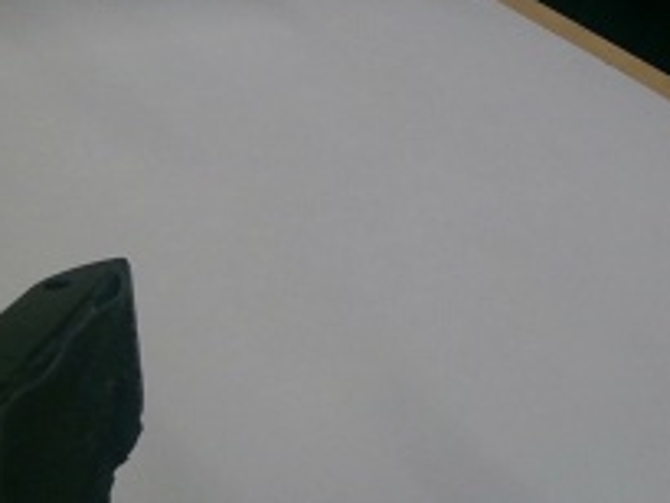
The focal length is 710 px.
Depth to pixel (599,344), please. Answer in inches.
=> 10 inches
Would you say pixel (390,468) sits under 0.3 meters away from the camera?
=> Yes
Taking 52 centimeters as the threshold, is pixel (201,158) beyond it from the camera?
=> No
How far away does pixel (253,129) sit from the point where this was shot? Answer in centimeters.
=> 30 centimeters
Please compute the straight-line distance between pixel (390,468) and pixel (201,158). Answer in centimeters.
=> 14 centimeters
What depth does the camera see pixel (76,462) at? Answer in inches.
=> 3 inches
